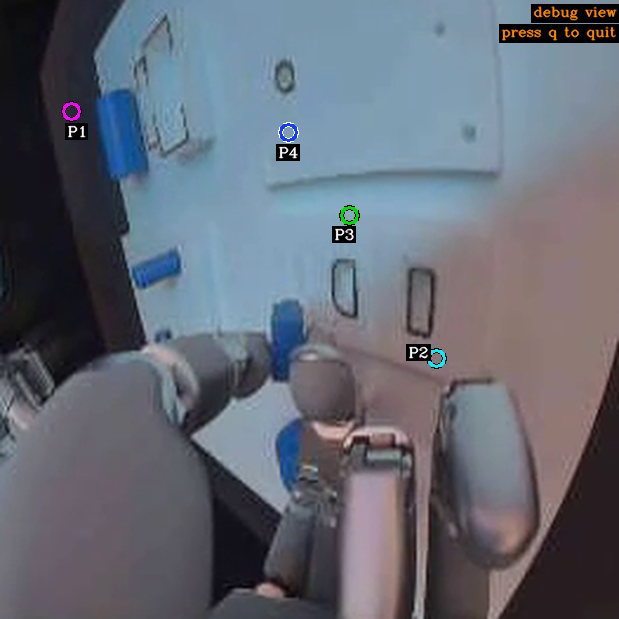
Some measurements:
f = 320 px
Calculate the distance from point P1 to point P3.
Around 38.6 centimeters, point to point.
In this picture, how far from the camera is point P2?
It's about 13.3 centimeters away.
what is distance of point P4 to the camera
It's about 14.8 centimeters away.
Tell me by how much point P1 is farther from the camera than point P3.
Around 16.4 centimeters deeper.
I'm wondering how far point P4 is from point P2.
It comes to 10.5 centimeters.
